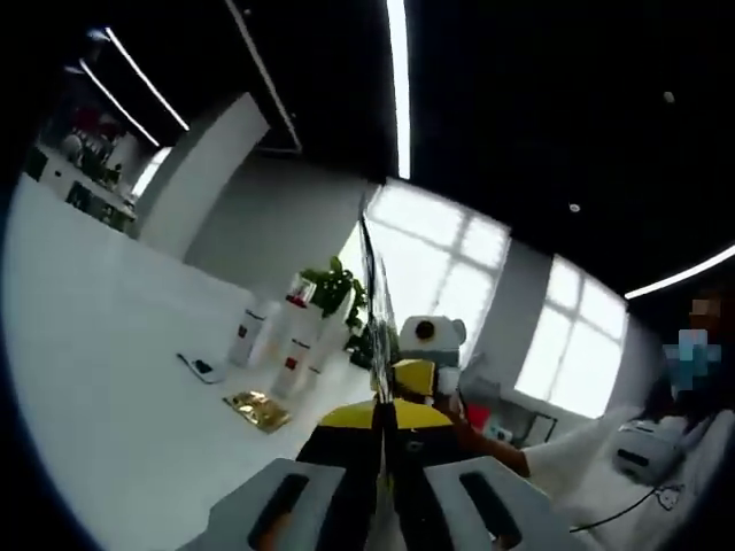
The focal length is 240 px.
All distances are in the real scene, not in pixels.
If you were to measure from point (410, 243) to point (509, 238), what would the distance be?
1.19 metres

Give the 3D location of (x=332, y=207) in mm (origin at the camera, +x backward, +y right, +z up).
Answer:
(-2751, -547, 980)

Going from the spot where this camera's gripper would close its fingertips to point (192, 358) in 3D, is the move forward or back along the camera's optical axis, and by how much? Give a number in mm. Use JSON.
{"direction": "forward", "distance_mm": 105}

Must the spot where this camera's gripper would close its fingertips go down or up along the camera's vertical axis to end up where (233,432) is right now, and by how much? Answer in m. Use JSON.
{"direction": "down", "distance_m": 0.074}

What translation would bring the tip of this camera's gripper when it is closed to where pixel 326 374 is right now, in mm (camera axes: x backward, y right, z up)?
(-405, -117, -146)

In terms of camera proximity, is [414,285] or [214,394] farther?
[414,285]

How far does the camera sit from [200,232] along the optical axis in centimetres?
285.9

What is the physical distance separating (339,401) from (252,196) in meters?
3.39

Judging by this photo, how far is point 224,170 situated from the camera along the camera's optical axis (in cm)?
217.1

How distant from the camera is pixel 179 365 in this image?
0.20 m

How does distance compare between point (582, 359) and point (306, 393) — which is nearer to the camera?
point (306, 393)

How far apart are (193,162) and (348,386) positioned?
107.04 inches

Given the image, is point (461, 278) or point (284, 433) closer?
point (284, 433)

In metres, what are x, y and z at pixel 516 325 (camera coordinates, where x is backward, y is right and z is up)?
(-2.244, 1.442, -0.376)

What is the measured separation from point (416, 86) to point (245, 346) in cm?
228.0

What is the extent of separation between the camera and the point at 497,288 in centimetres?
236.6

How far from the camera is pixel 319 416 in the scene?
296 mm

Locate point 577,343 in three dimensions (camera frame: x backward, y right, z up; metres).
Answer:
(-2.075, 2.301, -0.628)

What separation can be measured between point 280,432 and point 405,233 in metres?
2.57

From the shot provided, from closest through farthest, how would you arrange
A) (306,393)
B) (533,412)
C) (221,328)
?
(306,393) < (221,328) < (533,412)

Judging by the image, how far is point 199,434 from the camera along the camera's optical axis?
12.5 cm

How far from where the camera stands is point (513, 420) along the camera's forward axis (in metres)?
1.96

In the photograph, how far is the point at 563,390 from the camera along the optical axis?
1.97 meters

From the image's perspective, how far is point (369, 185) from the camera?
279.5cm

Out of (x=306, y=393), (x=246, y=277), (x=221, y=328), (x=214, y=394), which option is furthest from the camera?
(x=246, y=277)

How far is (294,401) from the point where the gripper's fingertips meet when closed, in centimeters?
23.6

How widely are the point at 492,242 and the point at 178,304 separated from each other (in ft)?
9.23
